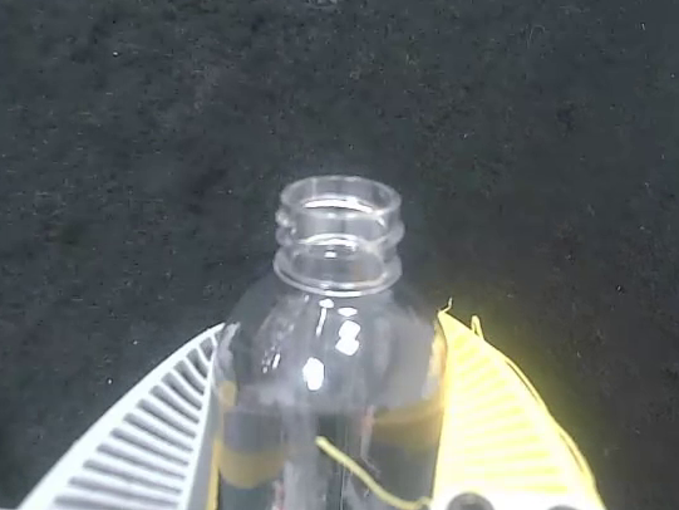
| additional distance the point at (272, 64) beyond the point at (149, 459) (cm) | 12 |
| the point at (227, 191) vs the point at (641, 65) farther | point at (641, 65) |
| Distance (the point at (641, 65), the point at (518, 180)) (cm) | 9 |
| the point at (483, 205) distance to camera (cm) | 22 |
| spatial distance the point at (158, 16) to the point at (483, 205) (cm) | 14 |
